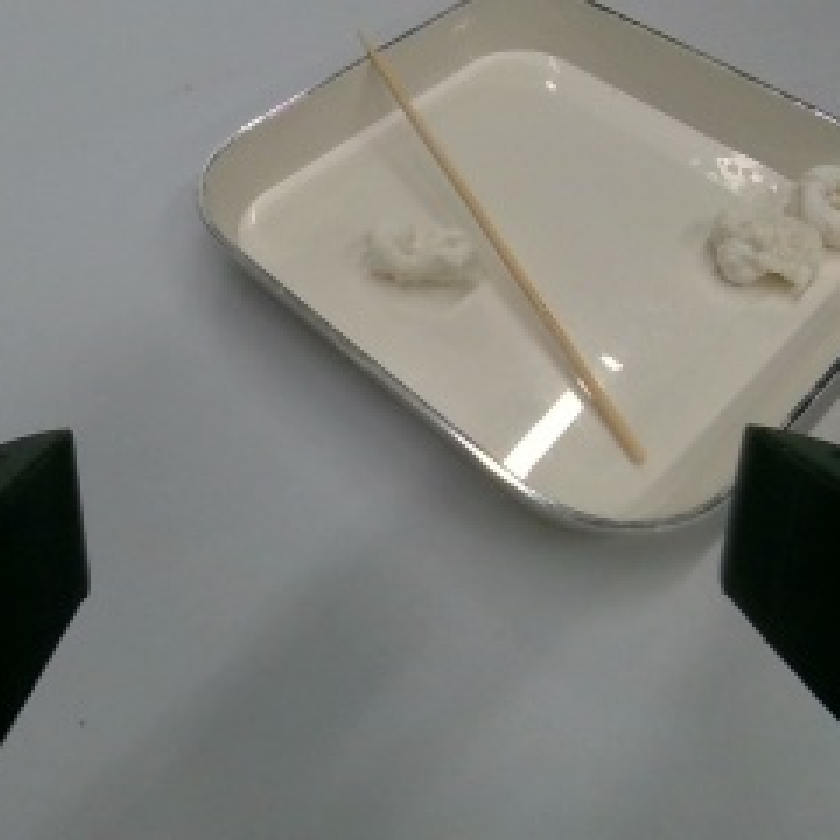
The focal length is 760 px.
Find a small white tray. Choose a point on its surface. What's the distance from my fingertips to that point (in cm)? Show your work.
Where the fingertips would meet: pixel (390, 470), depth ≈ 11.4 cm
Small white tray: pixel (610, 134), depth ≈ 22.8 cm
Forward = object depth − fingertip depth = 22.8 − 11.4 = 11.4 cm
Right of the fingertips ≈ 7.6 cm
Down from the fingertips ≈ -9.4 cm
Distance = √(forward² + right² + down²) = √(11.4² + 7.6² + (-9.4)²) = 16.6 cm
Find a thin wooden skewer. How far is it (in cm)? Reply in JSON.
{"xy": [596, 393], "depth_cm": 17.8}
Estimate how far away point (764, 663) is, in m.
0.148
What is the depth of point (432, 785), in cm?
13.7
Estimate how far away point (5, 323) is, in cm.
19.6
